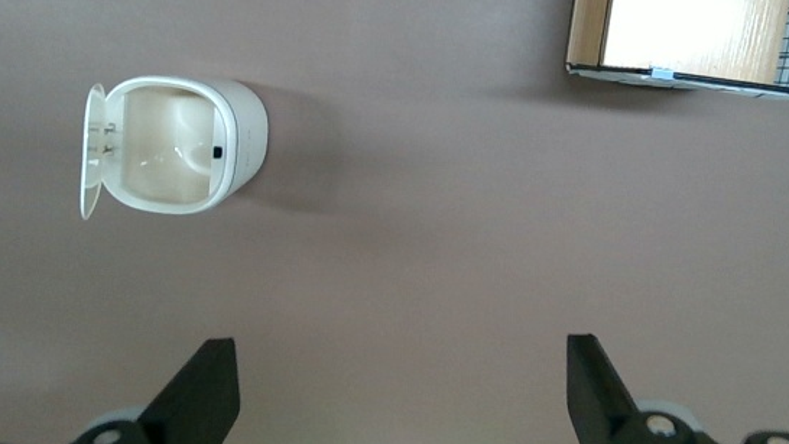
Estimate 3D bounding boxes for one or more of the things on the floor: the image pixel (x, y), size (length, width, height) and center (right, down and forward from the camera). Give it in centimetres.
- white trash can: [162, 145]; [12.7, 12.5, 16.1]; [-20.7, -8.6, 58.5] cm

